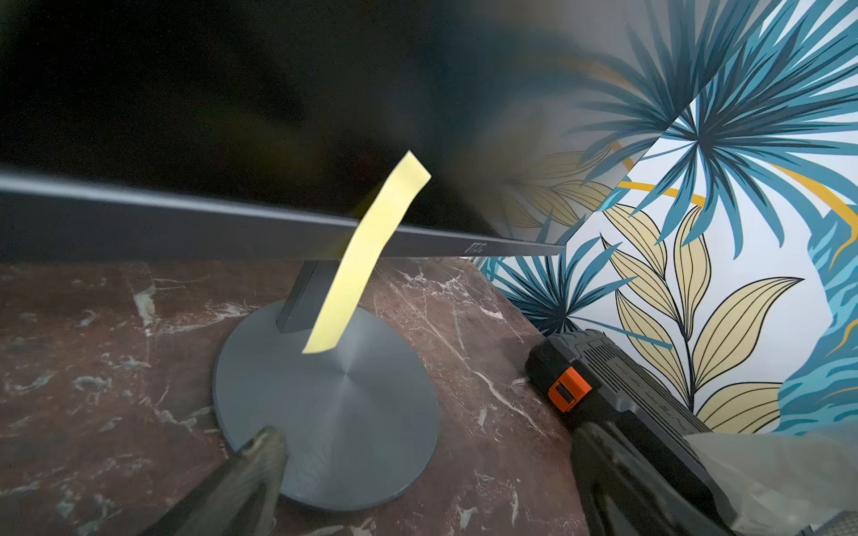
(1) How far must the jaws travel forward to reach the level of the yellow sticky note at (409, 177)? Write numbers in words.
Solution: Five centimetres
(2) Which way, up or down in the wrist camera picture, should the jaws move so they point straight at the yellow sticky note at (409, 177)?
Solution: Up
